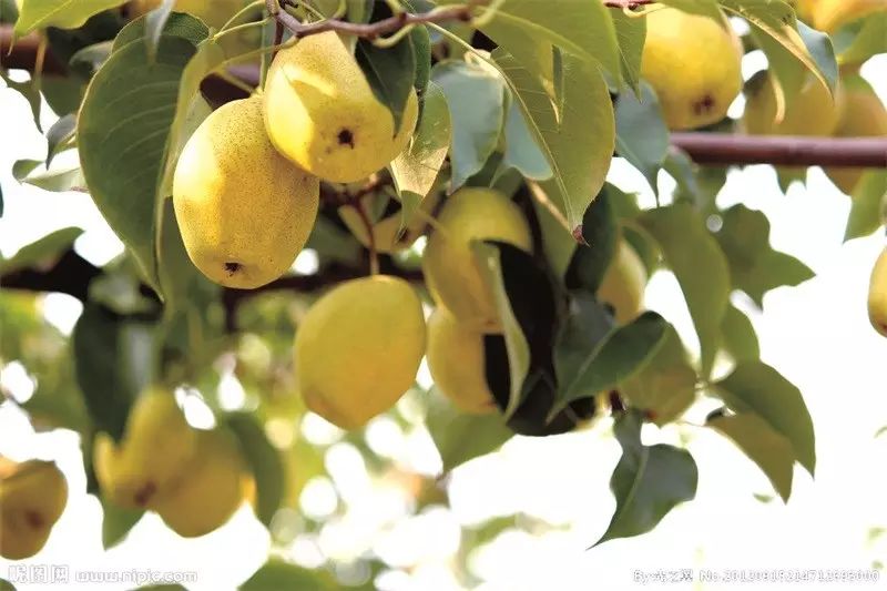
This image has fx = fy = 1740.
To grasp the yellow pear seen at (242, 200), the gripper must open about 6.2 cm.
